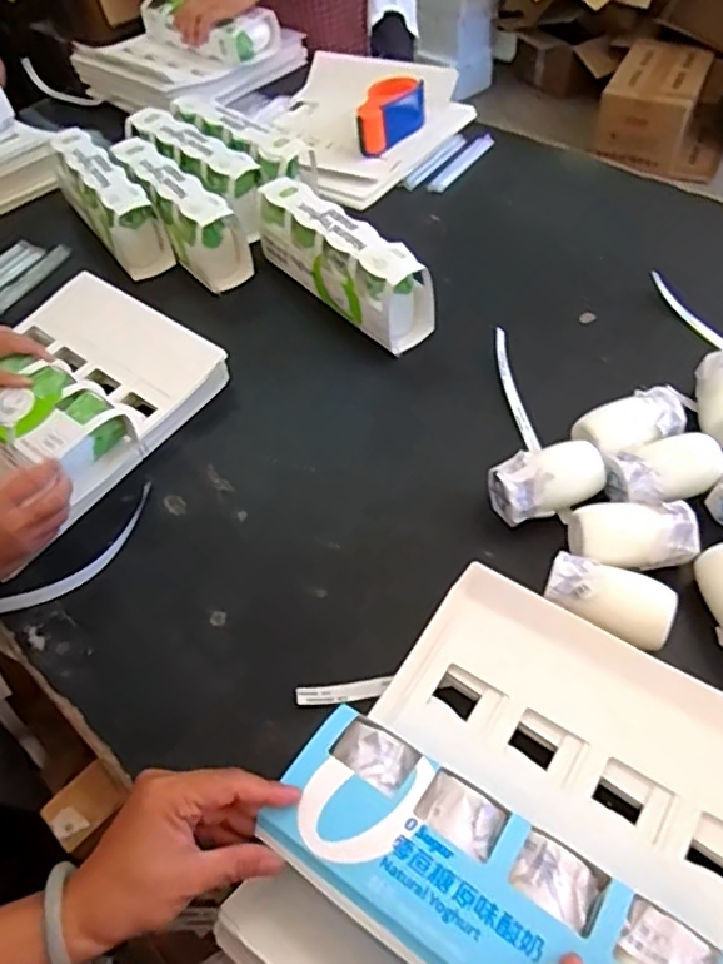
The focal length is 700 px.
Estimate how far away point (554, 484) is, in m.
0.62
